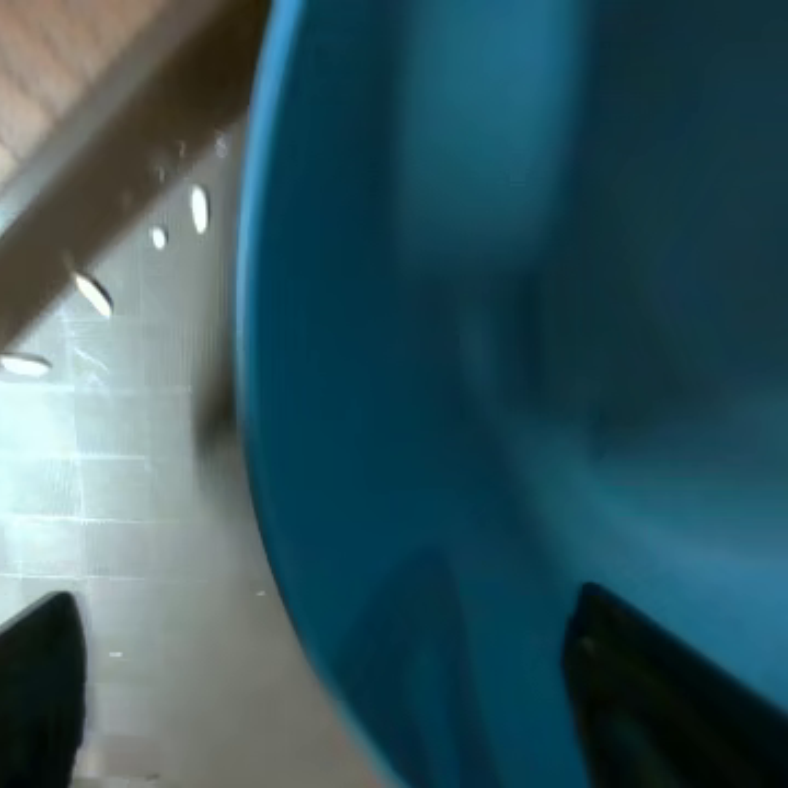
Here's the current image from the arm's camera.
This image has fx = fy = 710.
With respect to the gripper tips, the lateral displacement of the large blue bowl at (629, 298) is fifty millimetres right.
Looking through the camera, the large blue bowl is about one hundred thirteen millimetres away.
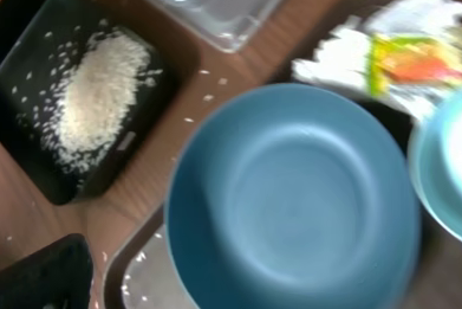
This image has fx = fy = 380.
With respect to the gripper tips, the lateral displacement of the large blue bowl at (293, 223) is seventeen millimetres right.
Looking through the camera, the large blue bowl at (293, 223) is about three hundred thirty-four millimetres away.
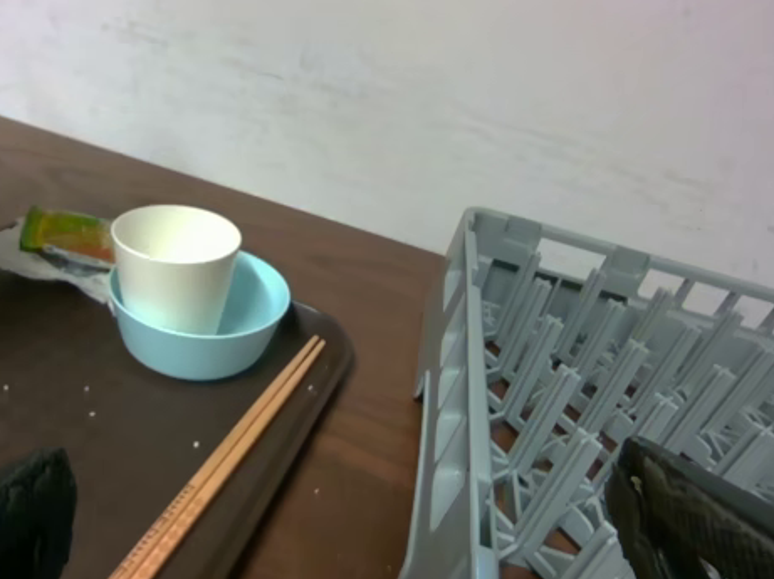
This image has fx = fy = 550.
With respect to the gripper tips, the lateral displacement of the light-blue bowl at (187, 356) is eighty-nine millimetres left.
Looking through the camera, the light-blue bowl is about three hundred twenty-nine millimetres away.
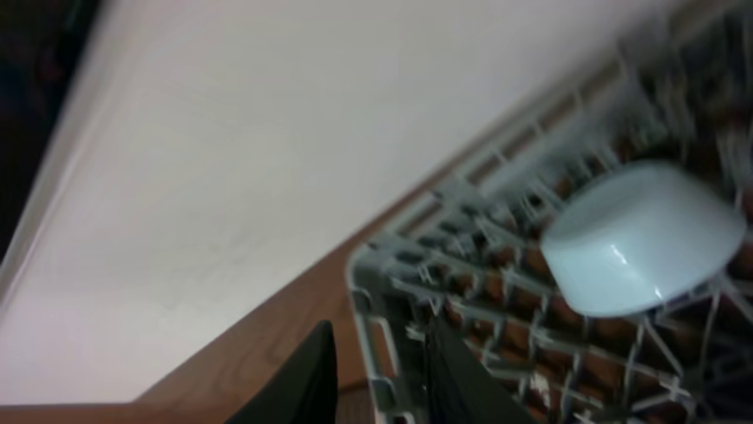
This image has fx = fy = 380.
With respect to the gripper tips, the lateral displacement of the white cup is one hundred seventy-one millimetres right.
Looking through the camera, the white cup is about two hundred forty millimetres away.
